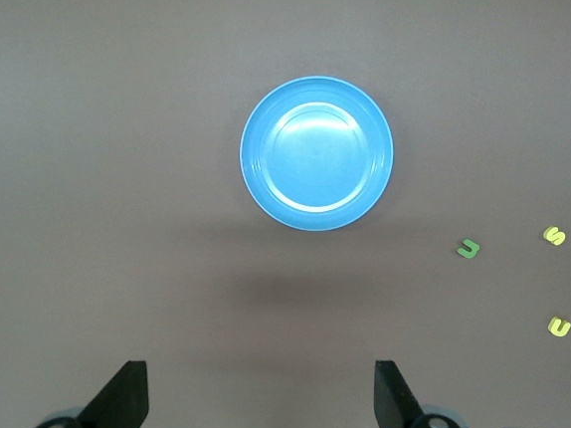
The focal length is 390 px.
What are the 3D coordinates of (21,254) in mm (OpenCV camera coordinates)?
(-398, 61, 575)

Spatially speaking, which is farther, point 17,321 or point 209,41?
point 17,321

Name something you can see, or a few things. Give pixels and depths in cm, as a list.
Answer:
- blue plate [315,152]: 51.6 cm

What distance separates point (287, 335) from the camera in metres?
0.57

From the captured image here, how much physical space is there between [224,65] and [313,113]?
0.440 feet

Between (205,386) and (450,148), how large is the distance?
0.50 m

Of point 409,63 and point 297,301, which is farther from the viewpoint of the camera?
point 297,301

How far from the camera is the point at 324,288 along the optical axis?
1.811 ft

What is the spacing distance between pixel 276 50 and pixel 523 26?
0.31 meters

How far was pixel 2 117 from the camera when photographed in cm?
54.2

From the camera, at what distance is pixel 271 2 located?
493 mm

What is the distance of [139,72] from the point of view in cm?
51.8

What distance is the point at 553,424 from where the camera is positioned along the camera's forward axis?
0.57 metres

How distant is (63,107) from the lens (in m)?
0.53

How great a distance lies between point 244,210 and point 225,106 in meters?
0.14

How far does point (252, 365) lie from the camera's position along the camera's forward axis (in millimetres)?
580

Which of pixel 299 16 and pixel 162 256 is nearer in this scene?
pixel 299 16

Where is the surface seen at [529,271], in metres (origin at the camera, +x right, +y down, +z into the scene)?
(0.341, 0.080, 0.530)
